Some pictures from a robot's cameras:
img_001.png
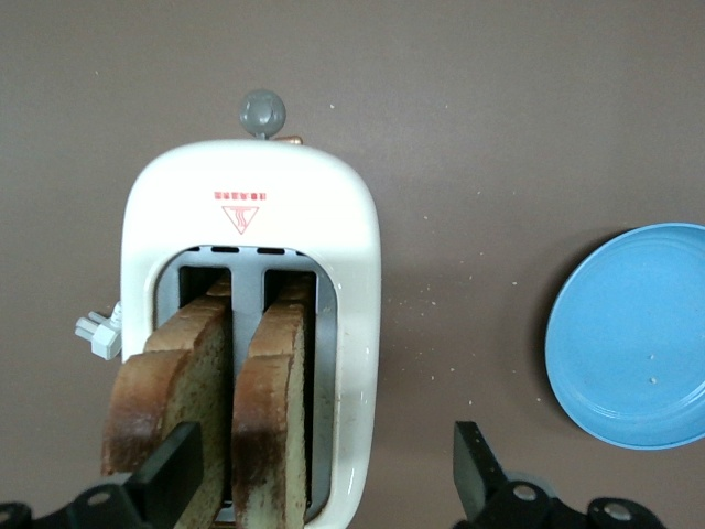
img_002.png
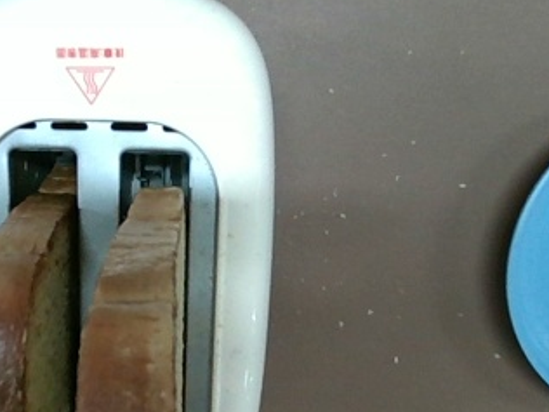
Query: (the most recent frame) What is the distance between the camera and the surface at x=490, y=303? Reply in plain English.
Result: Maybe 438 mm.
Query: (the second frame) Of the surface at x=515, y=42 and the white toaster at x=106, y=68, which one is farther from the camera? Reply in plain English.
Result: I think the surface at x=515, y=42.
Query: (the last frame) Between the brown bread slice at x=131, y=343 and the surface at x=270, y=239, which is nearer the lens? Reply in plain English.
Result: I'd say the brown bread slice at x=131, y=343.
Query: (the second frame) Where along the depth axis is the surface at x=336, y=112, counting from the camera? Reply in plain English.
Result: It's 409 mm away.
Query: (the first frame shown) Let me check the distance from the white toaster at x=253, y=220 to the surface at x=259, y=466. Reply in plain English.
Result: Close to 107 mm.
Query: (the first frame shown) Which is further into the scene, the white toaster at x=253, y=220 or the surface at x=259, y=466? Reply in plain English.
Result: The white toaster at x=253, y=220 is further.
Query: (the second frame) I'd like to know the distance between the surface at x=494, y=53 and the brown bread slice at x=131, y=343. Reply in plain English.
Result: Approximately 340 mm.
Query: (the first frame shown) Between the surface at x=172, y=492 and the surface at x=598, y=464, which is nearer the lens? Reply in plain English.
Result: It looks like the surface at x=172, y=492 is nearer.
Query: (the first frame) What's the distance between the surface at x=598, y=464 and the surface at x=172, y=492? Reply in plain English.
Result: 409 mm
